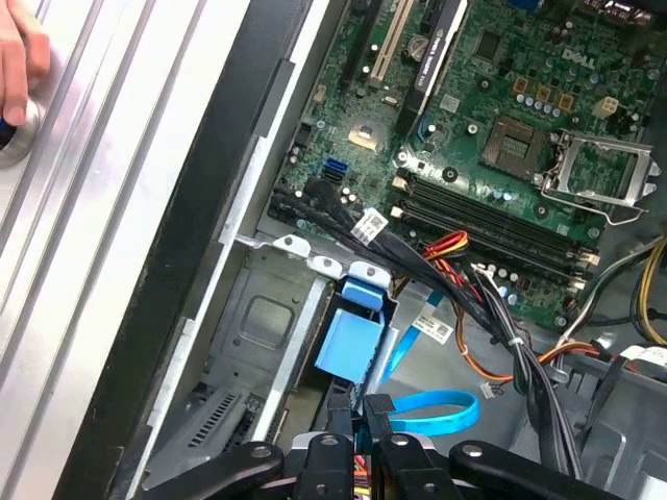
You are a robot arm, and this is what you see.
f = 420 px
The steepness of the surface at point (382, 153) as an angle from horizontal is 3°.
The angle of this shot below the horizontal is 88°.
